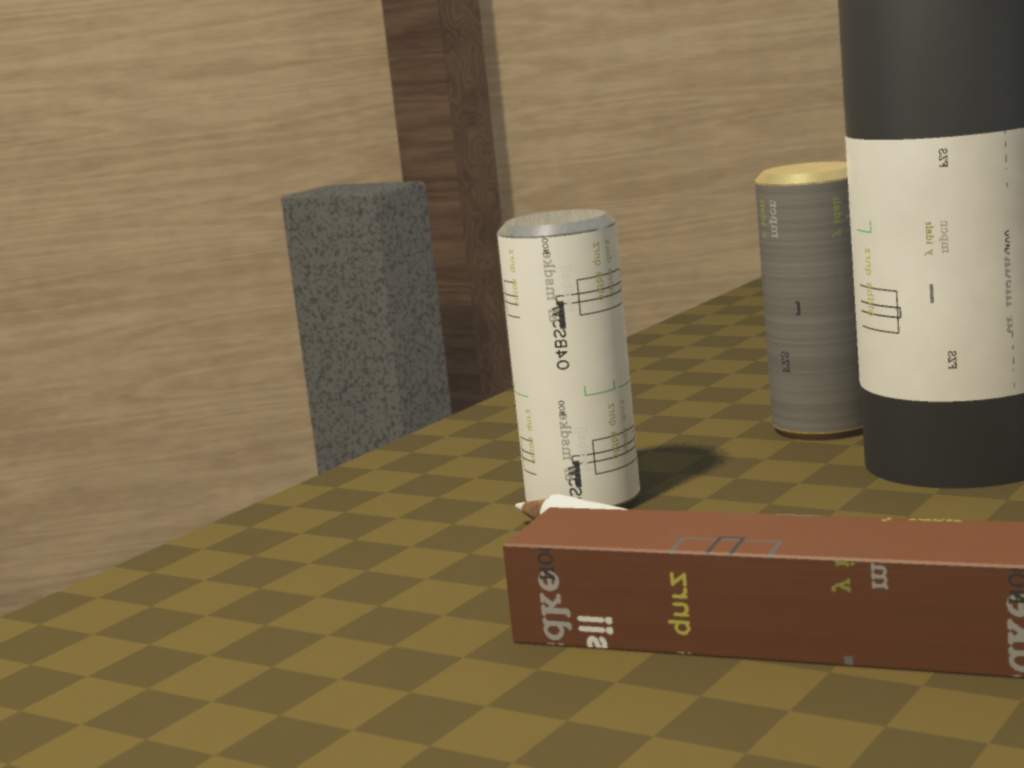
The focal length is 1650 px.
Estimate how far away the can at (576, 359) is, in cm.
72.5
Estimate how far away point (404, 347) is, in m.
2.44
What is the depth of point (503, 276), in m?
0.73
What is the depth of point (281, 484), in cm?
331.8
